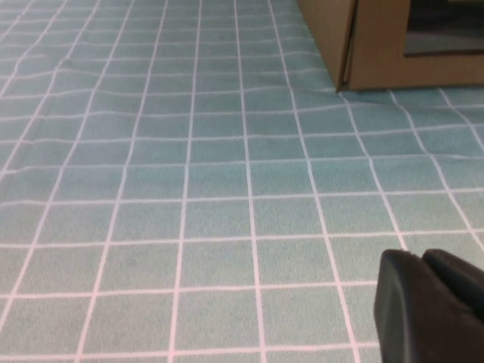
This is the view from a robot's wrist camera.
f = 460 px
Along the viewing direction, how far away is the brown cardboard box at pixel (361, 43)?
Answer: 398 millimetres
